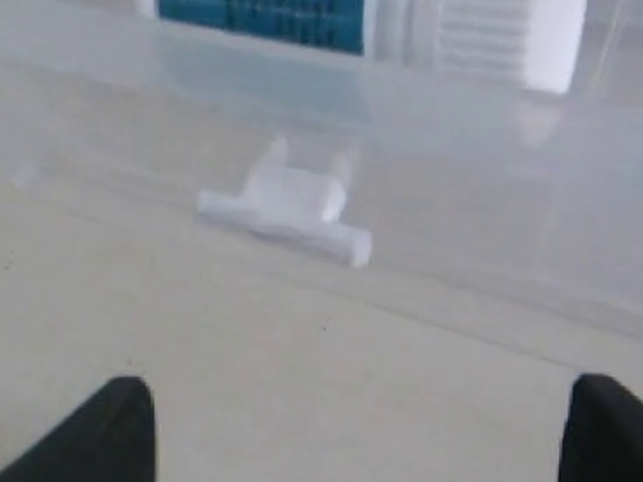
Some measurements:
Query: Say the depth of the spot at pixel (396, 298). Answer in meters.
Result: 0.321 meters.
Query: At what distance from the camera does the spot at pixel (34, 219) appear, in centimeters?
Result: 39.4 centimeters.
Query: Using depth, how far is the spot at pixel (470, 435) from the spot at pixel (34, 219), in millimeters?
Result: 219 millimeters.
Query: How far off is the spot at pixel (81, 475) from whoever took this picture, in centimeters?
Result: 9.2 centimeters.
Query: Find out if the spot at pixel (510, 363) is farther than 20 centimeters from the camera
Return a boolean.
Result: True
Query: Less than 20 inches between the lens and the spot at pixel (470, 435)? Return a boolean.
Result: True
